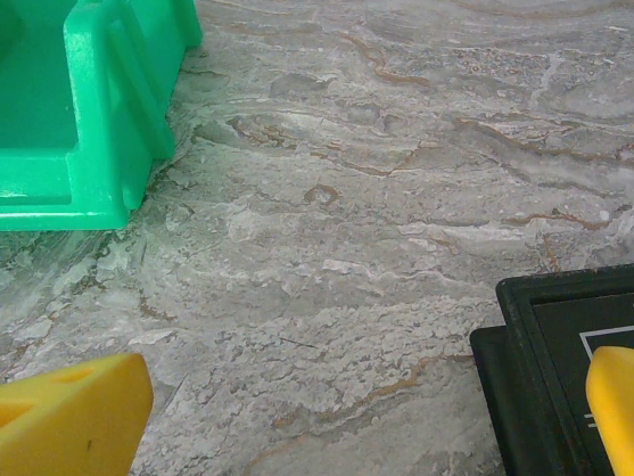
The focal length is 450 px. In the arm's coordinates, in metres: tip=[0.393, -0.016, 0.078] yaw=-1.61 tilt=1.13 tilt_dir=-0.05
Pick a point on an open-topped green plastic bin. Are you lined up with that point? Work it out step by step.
Open-topped green plastic bin: pixel (99, 24)
Spot straight below the gripper: (369, 438)
Error right in the image ~ -0.086 m
Error up in the image ~ 0.105 m
Image right, in the arm's axes = (cos(yaw), sin(yaw)) = (cos(-1.61), sin(-1.61)) = (-0.039, -0.999)
Image up, in the arm's axes = (-sin(yaw), cos(yaw)) = (0.999, -0.039)
Move = error right * image right + error up * image up = -0.086 * (-0.039, -0.999) + 0.105 * (0.999, -0.039) = (0.108, 0.082) m
New position = tip + move = (0.393, -0.016) + (0.108, 0.082) = (0.501, 0.066) m
Length of the move = sqrt(0.108**2 + 0.082**2) = 0.136 m
Lined up (within 0.02 m)? 0.136 >= 0.02, so no
